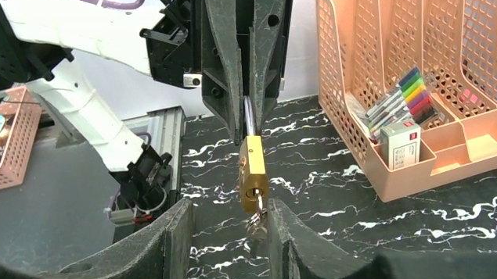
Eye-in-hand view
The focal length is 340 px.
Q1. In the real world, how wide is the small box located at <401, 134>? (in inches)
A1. Close to 2.4 in.

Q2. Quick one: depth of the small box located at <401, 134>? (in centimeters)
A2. 54.3 cm.

